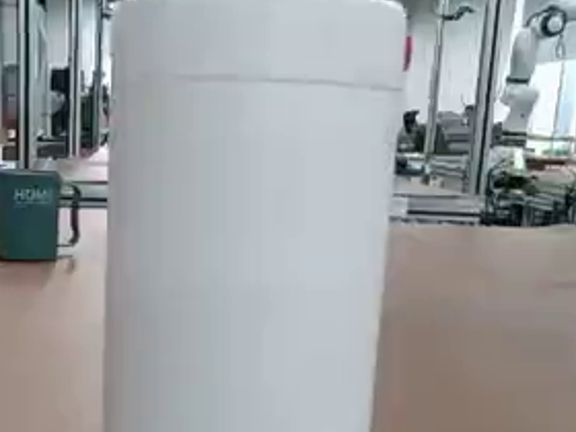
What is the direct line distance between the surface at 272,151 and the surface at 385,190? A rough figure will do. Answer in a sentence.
A straight line from the surface at 272,151 to the surface at 385,190 would be 1 inch long.
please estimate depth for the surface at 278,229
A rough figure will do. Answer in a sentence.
Along the camera's viewing axis, the surface at 278,229 is 6 inches out.
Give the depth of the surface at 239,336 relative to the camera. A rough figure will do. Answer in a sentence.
The depth of the surface at 239,336 is 6 inches.
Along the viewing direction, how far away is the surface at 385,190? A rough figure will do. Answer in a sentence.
From the lens, the surface at 385,190 is about 7 inches away.
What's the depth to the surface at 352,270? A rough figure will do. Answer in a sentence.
The surface at 352,270 lies at roughly 6 inches from the camera.
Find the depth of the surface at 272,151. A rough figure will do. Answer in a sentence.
The distance between the lens and the surface at 272,151 is 6 inches.
